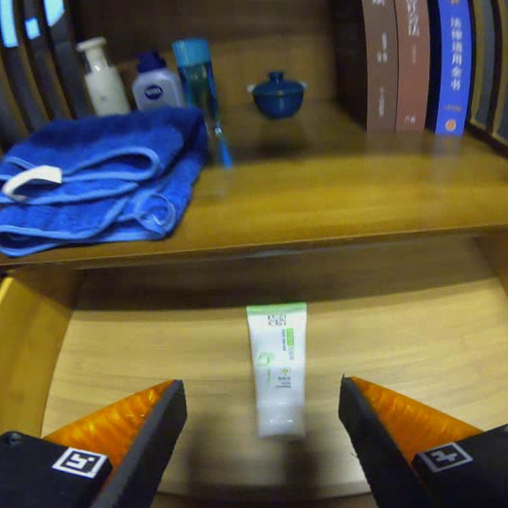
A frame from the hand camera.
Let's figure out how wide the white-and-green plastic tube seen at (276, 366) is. 4.3 cm
